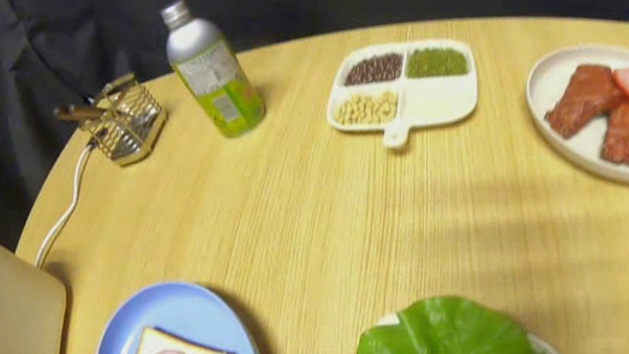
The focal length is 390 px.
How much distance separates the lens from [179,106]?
0.606 m

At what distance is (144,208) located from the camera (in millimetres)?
476

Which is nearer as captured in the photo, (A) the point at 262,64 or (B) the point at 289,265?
(B) the point at 289,265

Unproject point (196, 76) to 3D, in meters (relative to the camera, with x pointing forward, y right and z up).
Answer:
(0.404, -0.135, 0.124)

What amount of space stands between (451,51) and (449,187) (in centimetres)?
23.4

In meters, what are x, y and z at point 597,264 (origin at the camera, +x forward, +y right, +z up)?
(0.230, 0.207, -0.073)

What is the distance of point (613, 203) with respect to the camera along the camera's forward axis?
0.832ft

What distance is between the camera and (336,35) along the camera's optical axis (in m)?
0.605

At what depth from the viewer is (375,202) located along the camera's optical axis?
34.5 cm

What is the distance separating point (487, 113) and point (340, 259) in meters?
0.220

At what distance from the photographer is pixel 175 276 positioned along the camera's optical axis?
38.6 cm

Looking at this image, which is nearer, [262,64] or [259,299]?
[259,299]

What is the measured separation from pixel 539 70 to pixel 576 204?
0.621 feet

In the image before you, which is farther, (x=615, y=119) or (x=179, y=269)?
(x=179, y=269)

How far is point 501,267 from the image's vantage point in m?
0.263

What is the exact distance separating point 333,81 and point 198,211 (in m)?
0.244

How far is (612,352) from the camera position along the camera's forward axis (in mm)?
185

